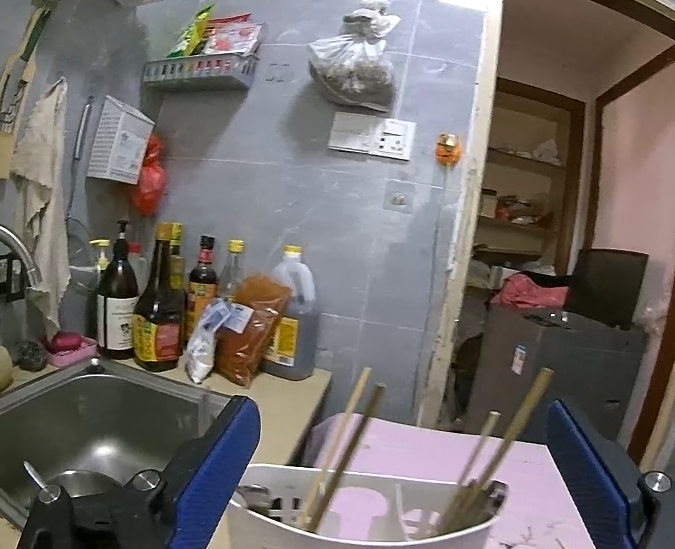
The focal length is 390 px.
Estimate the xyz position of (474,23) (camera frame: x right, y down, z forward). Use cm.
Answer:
(29.1, -59.6, 71.7)

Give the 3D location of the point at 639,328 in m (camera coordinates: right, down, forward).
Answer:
(1.083, 0.186, 1.066)

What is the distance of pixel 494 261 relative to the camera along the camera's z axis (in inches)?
76.52

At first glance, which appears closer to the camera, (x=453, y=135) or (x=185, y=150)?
(x=453, y=135)

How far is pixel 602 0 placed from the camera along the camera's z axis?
0.744 meters

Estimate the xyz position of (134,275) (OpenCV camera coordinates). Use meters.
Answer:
(-0.407, -0.003, 0.689)

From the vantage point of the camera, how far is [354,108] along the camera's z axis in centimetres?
75.8

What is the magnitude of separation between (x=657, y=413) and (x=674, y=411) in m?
0.064

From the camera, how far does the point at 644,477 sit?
56 millimetres

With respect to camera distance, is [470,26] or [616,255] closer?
[470,26]

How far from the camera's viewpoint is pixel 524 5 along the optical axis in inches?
55.76

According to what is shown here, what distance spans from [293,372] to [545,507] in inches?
19.74

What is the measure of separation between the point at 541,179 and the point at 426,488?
2.176m

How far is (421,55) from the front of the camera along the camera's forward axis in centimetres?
73.8

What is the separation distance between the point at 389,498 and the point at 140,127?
0.787 m

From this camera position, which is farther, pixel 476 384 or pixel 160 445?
pixel 476 384

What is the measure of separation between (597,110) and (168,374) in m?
2.296

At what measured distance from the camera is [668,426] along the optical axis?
69.4cm

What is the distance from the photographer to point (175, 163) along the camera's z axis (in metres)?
0.837

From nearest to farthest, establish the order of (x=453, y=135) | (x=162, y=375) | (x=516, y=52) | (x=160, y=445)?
(x=160, y=445) → (x=162, y=375) → (x=453, y=135) → (x=516, y=52)

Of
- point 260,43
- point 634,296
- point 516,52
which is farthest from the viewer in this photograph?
point 516,52

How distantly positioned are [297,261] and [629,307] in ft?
3.841

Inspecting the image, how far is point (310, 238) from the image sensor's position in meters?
0.799
